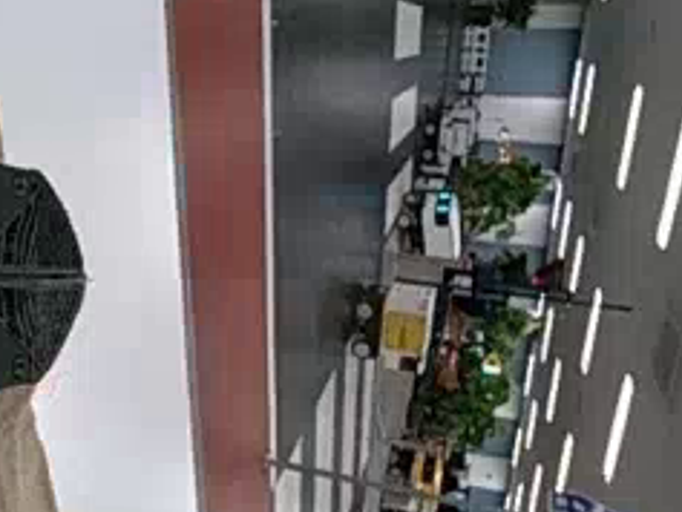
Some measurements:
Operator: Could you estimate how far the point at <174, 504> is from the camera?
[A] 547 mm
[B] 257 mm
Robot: [A] 547 mm
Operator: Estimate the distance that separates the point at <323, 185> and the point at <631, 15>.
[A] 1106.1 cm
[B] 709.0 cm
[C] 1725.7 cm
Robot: [B] 709.0 cm
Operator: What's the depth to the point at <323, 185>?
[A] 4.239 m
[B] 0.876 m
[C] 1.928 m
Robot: [A] 4.239 m
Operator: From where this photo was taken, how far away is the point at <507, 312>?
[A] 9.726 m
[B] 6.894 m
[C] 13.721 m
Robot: [C] 13.721 m
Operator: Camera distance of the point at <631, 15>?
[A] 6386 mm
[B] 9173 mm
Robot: [B] 9173 mm
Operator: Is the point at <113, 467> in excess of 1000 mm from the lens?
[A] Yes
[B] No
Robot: [B] No
